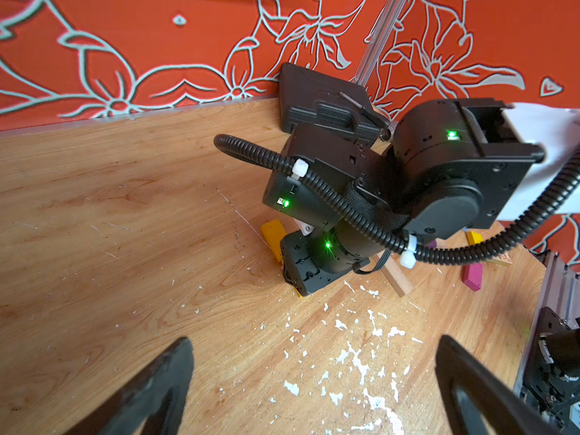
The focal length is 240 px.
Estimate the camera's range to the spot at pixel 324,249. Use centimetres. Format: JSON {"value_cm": 26}
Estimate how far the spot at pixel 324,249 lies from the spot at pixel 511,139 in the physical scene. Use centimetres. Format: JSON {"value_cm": 18}
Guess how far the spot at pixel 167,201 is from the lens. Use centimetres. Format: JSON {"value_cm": 38}
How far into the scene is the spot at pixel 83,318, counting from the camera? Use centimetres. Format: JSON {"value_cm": 29}
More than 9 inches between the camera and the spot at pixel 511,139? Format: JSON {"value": false}
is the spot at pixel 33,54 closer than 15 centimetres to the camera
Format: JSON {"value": false}
